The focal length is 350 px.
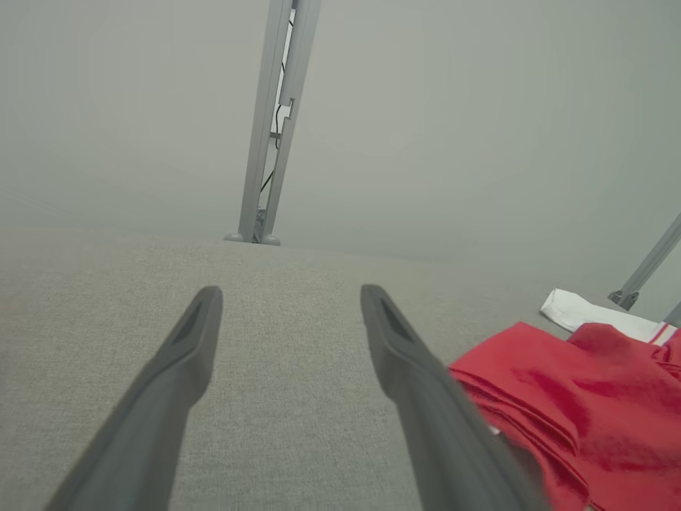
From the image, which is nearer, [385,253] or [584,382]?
[584,382]

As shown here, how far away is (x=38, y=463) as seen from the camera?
0.459 feet

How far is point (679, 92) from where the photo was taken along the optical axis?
0.735m

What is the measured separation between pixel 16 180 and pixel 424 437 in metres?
0.712

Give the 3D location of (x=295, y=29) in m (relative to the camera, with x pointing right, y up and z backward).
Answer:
(-0.069, 0.350, -0.523)

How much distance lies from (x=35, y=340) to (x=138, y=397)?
0.647ft

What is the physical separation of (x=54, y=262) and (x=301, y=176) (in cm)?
44.6

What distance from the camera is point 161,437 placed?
0.062m

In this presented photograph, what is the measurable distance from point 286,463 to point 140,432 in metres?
0.144

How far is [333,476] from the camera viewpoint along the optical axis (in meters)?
0.183

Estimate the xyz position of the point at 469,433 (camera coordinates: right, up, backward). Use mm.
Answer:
(22, -30, -63)

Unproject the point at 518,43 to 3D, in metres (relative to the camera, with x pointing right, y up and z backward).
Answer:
(0.305, 0.364, -0.619)

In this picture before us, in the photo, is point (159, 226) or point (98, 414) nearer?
point (98, 414)

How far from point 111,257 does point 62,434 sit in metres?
0.177

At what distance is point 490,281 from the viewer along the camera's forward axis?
0.484m

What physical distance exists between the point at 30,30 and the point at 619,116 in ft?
3.392

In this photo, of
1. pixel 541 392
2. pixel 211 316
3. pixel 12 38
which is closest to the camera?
pixel 211 316

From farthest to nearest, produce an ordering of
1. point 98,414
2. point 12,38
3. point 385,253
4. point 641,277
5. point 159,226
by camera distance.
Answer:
point 641,277 > point 385,253 > point 159,226 > point 12,38 > point 98,414

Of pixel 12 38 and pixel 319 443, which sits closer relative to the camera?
pixel 319 443

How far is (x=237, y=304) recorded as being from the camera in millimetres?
279

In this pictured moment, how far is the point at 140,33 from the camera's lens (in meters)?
0.453

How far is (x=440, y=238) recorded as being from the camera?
795 mm

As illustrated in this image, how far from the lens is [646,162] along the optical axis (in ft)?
2.658
